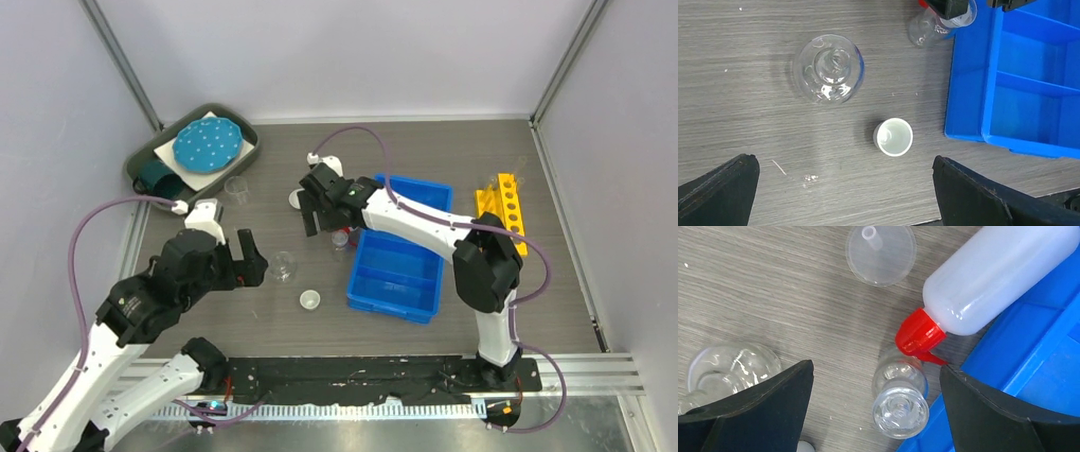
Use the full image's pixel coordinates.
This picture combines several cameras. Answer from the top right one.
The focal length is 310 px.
Looking down the gripper's axis, the fingertips are behind the small white round dish at (893,137) by 14.3 centimeters.
The side of the gripper that the small white round dish at (893,137) is on is the right.
